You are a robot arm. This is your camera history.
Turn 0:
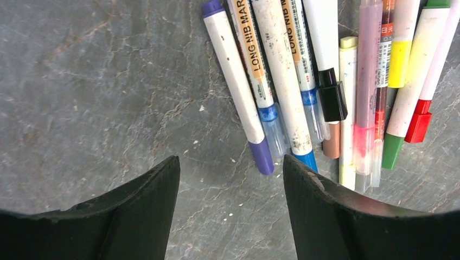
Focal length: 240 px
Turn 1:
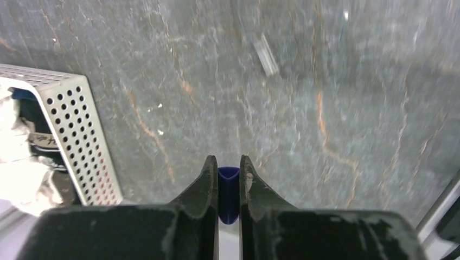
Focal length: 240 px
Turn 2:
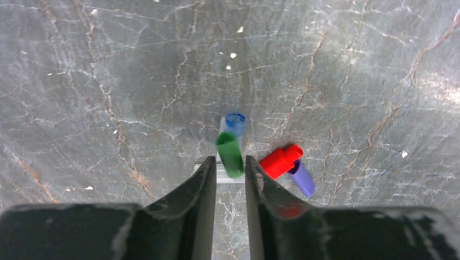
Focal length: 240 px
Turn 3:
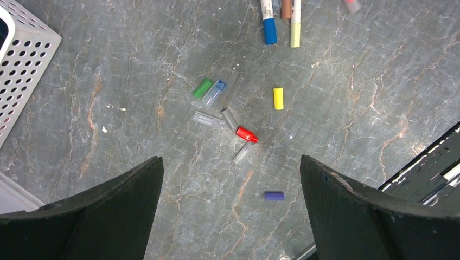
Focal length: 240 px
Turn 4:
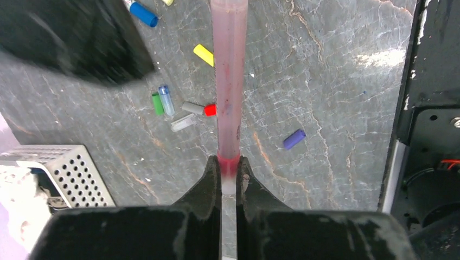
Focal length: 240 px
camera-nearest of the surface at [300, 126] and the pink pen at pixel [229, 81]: The pink pen at pixel [229, 81]
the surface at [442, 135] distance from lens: 0.252 meters
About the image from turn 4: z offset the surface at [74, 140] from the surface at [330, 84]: 0.183 meters
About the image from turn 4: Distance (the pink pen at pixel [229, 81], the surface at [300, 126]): 0.233 meters
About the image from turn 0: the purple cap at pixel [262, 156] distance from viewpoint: 0.173 meters
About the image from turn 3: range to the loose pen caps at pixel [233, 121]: 0.344 meters
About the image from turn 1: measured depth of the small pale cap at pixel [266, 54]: 0.259 meters
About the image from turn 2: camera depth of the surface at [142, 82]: 0.139 meters
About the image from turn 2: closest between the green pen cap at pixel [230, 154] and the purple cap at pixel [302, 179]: The green pen cap
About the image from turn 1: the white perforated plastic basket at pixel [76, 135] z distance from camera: 0.351 meters
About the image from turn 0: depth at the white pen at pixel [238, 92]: 0.151 meters
